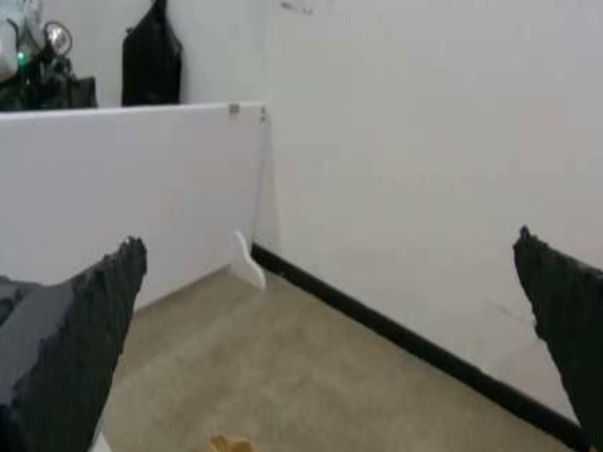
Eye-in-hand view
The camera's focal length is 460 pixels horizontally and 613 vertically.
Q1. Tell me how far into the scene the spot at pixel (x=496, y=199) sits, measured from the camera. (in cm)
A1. It's 117.6 cm away.

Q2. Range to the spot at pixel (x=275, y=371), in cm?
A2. It's about 114.0 cm away.

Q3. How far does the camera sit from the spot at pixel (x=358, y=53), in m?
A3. About 1.329 m from the camera.

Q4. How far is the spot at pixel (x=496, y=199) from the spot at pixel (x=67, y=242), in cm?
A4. Approximately 102.0 cm.

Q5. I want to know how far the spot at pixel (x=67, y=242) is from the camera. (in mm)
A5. Roughly 956 mm.

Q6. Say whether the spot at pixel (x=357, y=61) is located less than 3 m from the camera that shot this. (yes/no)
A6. yes

